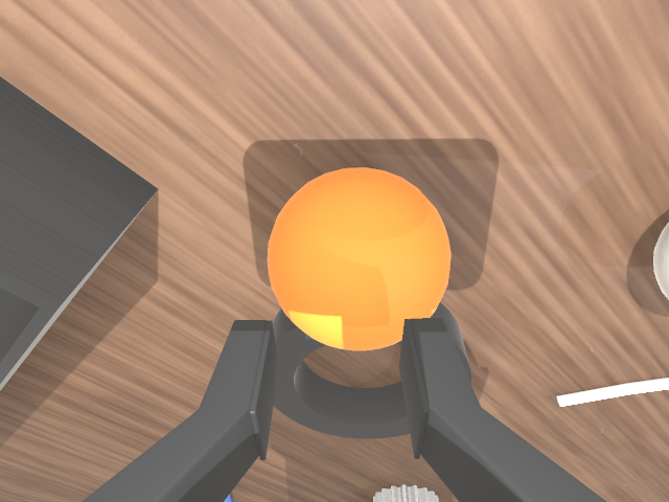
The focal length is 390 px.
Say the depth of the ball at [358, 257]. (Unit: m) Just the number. 0.11
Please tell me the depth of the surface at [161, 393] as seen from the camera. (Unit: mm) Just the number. 269
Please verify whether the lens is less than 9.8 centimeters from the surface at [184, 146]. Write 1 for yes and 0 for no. 0
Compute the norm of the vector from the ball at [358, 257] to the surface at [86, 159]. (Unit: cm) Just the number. 12
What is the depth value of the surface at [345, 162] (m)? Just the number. 0.16
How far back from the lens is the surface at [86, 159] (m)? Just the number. 0.15
